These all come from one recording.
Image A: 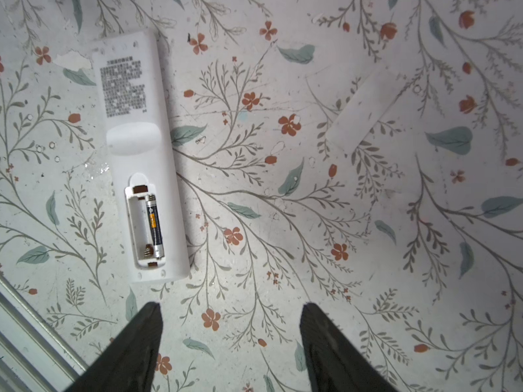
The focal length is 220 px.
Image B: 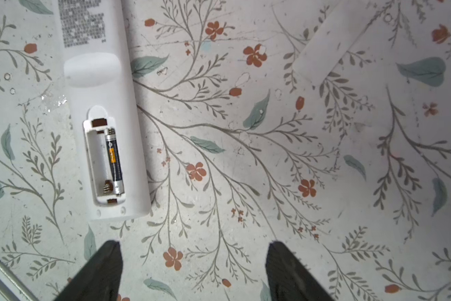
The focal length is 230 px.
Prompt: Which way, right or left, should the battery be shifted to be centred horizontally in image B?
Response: right

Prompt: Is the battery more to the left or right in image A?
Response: left

